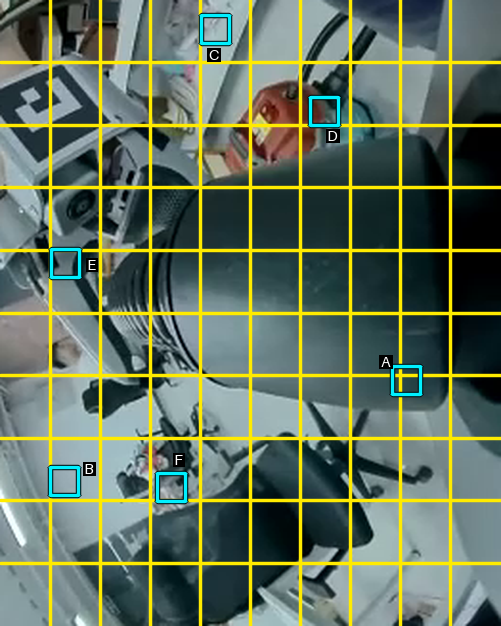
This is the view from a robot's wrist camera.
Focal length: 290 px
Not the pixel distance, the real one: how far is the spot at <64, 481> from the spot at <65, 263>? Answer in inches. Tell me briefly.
222.5 inches

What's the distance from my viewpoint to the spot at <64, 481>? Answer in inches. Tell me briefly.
160.3 inches or so.

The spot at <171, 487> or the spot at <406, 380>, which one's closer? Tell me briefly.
Closer: the spot at <406, 380>

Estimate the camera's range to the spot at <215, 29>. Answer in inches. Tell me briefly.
Estimated at 33.6 inches.

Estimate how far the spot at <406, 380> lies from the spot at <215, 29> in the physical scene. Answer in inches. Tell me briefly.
Best guess: 56.3 inches.

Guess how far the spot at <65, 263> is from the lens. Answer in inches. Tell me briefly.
Depth: 6.1 inches.

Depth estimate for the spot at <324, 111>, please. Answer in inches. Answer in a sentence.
I'd estimate 21.4 inches.

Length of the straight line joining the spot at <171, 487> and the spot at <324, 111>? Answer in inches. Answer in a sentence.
It comes to 137.5 inches.

